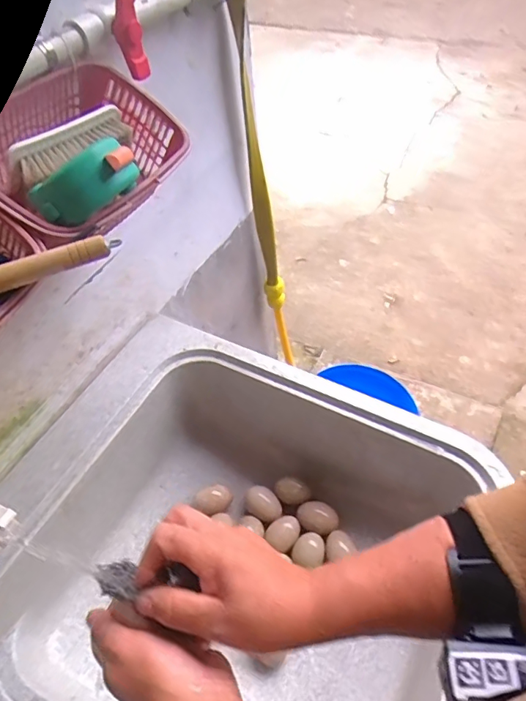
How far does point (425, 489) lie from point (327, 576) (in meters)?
0.397

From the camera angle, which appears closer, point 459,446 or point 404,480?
point 459,446

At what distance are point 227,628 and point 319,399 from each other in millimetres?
398

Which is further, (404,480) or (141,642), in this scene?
(404,480)

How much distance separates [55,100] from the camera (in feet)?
1.697

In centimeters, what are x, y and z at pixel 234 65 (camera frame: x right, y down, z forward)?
(-4.5, -44.0, 77.7)

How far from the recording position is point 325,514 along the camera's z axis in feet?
2.451

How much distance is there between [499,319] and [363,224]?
83.6cm

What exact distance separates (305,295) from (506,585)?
1.909 m

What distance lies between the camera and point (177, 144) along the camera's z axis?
535mm

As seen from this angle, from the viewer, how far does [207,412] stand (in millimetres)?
830

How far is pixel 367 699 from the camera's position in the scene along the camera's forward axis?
61.7 centimetres

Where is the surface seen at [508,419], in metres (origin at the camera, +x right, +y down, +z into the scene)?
(0.752, 0.212, 1.544)

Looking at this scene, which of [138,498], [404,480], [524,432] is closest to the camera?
[404,480]

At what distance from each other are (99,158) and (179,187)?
0.365 metres

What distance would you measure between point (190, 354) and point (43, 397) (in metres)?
0.208

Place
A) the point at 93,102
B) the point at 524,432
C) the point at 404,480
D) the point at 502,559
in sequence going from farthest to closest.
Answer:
1. the point at 524,432
2. the point at 404,480
3. the point at 93,102
4. the point at 502,559

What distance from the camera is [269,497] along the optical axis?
0.770 meters

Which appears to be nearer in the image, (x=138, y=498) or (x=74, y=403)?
(x=74, y=403)

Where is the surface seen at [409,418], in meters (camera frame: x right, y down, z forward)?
(0.193, 0.090, 0.660)

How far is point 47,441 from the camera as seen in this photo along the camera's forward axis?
65.4 cm

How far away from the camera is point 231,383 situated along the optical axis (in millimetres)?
753

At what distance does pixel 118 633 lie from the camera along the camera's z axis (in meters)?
0.348
